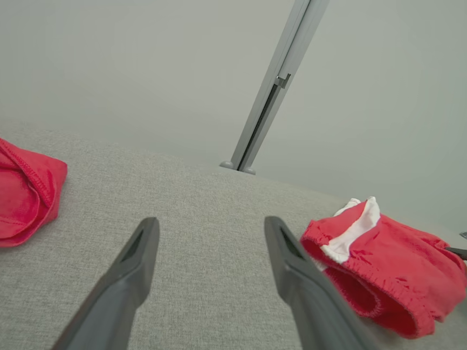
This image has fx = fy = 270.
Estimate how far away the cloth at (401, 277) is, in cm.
23.6
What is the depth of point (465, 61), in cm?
65.1
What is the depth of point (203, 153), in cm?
73.9
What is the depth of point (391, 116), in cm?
72.5
